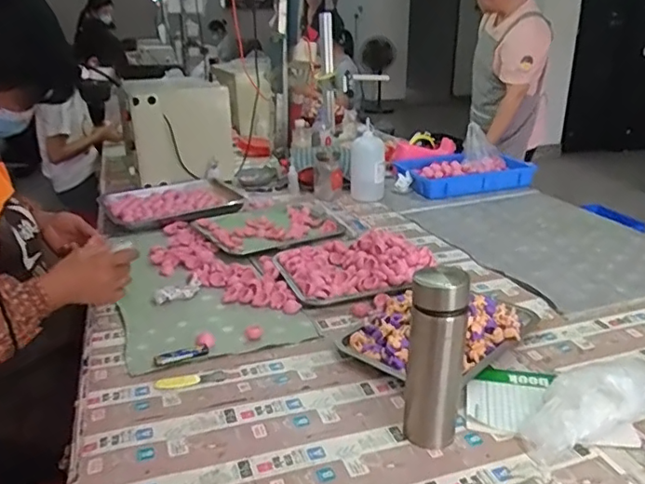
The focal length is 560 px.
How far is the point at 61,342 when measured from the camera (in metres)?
0.961

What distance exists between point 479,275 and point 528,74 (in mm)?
1357

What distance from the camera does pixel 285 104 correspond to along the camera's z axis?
1815mm

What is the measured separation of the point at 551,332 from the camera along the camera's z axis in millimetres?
894

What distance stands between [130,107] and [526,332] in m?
1.129

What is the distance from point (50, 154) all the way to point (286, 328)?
5.620 ft

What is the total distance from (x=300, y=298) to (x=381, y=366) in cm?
23.3

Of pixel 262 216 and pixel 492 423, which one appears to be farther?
pixel 262 216

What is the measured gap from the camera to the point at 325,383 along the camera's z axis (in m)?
0.781

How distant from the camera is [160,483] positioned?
2.007 feet

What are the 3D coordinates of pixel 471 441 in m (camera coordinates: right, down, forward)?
(0.180, 0.241, 0.676)

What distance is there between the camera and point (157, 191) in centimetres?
149.0

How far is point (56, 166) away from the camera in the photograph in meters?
2.291

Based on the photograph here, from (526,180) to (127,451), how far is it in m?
1.304

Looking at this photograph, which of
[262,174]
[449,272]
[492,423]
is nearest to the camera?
[449,272]

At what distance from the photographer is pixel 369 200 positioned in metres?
1.505

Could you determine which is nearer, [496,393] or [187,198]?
[496,393]

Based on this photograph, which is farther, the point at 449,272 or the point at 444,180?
the point at 444,180

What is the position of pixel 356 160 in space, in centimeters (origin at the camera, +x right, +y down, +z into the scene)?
(9.0, -21.9, 150.7)

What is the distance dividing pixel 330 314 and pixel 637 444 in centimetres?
47.5

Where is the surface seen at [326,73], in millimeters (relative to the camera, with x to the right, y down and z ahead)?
(15, -693, 2307)

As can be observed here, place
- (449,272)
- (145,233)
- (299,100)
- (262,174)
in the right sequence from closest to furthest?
(449,272) → (145,233) → (262,174) → (299,100)

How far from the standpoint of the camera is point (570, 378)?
672 mm
